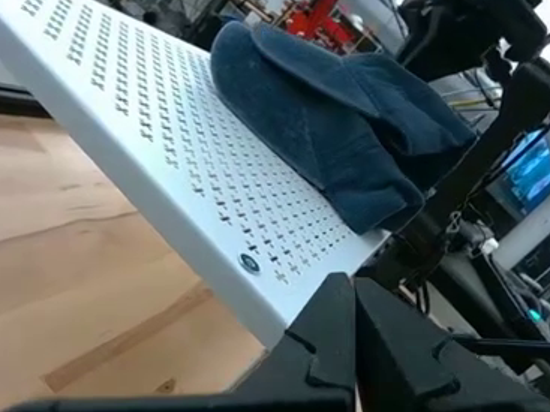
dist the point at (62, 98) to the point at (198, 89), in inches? 5.5 in
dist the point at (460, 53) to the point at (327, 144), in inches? 6.5 in
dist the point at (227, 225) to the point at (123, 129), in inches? 2.2 in
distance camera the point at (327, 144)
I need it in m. 0.325 m
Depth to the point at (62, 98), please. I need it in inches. 7.5 in
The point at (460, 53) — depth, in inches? 15.6 in
